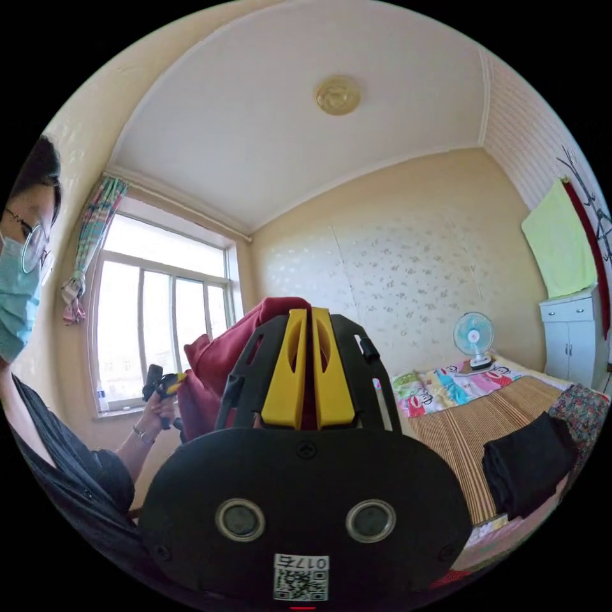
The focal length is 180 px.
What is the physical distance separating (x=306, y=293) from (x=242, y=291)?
0.872 m

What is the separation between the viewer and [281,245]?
7.462 ft

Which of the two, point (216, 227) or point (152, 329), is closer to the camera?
point (152, 329)

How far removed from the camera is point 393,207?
5.152 feet

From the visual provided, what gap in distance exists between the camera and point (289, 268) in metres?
2.180

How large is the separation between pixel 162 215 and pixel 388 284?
105.60 inches

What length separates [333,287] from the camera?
6.161 ft

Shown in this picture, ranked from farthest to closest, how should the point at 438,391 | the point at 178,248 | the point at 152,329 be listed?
1. the point at 178,248
2. the point at 152,329
3. the point at 438,391

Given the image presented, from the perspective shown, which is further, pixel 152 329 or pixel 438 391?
pixel 152 329

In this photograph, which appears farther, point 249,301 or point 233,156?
point 249,301

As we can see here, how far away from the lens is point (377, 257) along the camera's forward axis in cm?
165.7

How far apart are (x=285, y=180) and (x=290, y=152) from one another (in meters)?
0.407

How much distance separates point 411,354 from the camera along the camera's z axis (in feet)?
4.729

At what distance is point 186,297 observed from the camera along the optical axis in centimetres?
175.5

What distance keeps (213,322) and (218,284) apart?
0.548 m

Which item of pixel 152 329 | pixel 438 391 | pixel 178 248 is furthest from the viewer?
pixel 178 248

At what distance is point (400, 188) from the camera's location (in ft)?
5.001

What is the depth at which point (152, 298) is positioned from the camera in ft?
4.559

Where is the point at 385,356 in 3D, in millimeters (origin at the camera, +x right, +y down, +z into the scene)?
(750, 427, 1554)

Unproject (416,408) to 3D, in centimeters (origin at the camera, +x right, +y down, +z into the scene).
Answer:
(67.9, 59.7, 87.4)

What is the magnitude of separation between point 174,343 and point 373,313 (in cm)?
197.7

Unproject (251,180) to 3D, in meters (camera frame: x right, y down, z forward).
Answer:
(-0.662, -1.579, 1.780)

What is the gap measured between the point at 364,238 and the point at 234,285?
1.742 m
